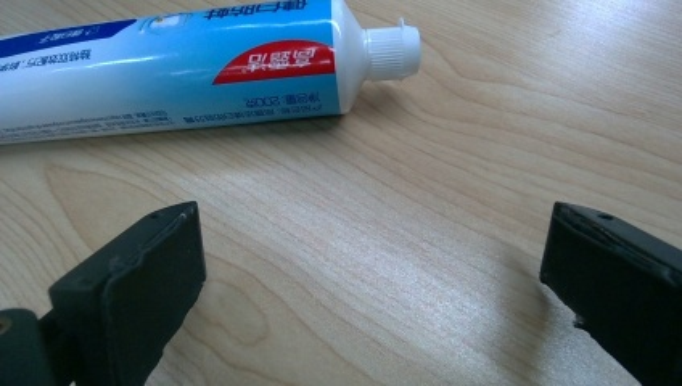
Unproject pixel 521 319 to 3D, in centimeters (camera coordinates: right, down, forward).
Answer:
(5.0, 3.5, 9.6)

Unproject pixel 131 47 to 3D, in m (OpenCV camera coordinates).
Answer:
(-0.064, -0.045, 0.107)

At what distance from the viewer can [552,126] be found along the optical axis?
127 mm

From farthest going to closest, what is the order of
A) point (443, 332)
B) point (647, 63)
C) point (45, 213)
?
point (647, 63) → point (45, 213) → point (443, 332)

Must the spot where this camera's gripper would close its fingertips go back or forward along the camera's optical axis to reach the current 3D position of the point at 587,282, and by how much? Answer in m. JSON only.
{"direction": "back", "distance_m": 0.044}

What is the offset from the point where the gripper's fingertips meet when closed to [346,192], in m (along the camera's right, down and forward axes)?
(-0.007, -0.007, 0.005)

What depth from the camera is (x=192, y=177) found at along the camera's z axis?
0.122 meters

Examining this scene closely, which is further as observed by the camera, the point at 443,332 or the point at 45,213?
the point at 45,213

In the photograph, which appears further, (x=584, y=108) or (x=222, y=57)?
(x=584, y=108)

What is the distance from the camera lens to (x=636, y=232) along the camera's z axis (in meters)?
0.063

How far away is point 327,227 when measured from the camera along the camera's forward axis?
4.39 inches

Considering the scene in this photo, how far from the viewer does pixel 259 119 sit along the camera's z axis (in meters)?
0.120

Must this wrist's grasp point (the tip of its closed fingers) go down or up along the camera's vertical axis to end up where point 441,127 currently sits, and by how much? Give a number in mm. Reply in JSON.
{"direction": "up", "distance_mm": 30}

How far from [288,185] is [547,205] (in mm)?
85

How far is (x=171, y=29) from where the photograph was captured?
0.107 meters

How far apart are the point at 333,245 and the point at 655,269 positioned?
0.246ft

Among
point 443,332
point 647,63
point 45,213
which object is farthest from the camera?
point 647,63

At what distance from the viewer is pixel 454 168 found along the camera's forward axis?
0.120 meters

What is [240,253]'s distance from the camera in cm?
10.9

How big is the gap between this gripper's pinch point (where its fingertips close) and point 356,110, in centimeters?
4.4

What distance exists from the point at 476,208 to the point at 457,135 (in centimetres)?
2.9

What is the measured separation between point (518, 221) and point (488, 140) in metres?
0.032

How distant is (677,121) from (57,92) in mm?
212

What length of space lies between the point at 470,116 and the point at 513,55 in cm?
4.0

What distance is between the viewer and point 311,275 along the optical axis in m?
0.104

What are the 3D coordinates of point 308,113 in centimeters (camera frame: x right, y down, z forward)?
(-1.1, -2.7, 11.8)

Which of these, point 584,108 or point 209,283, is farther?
point 584,108
